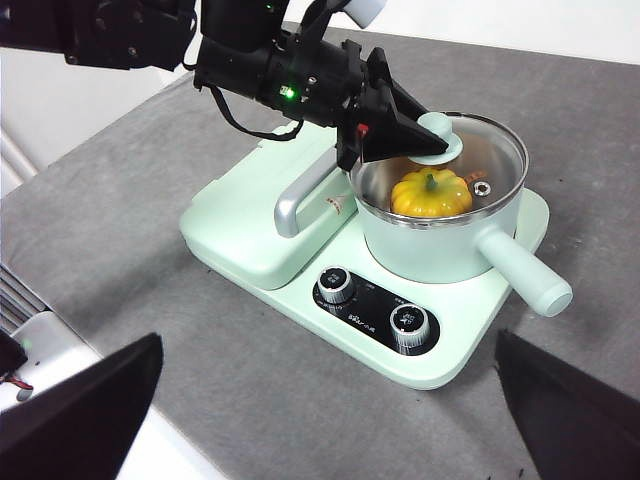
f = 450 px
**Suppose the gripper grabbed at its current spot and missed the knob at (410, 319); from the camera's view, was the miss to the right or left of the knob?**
left

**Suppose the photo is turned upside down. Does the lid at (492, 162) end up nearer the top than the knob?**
no

